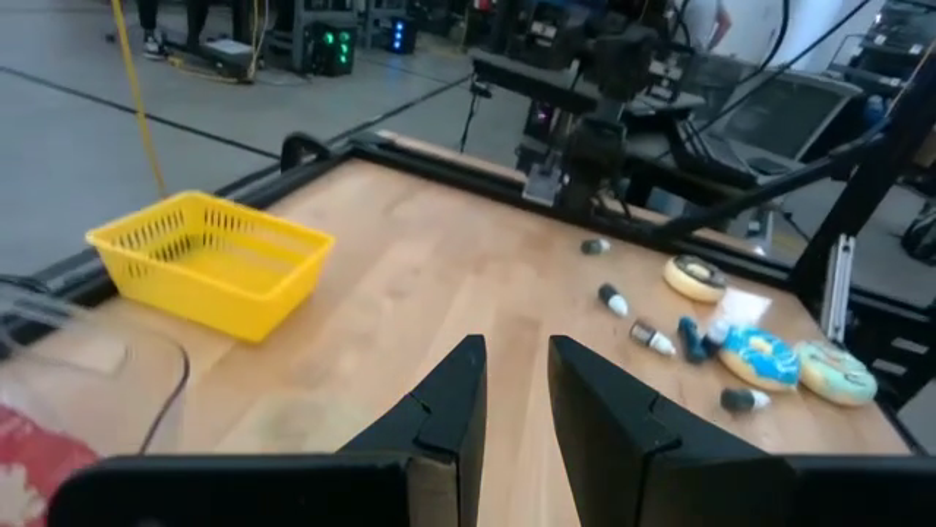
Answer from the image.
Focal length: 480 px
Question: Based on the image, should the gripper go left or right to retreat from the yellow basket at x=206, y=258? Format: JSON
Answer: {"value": "right"}

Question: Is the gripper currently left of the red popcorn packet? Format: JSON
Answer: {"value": false}

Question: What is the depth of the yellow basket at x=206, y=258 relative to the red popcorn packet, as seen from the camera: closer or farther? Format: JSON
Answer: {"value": "farther"}

